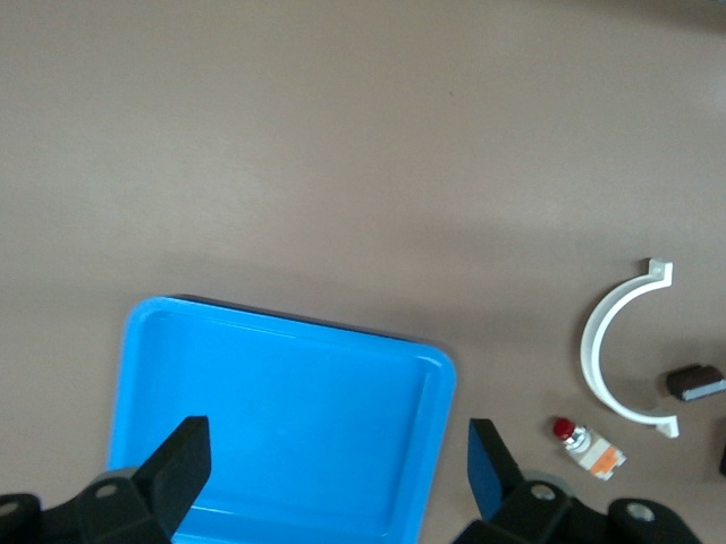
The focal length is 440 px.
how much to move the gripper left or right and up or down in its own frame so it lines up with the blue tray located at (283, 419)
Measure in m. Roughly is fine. Left: 0.08 m; down: 0.12 m.
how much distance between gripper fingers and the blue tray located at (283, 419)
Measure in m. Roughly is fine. 0.33 m.
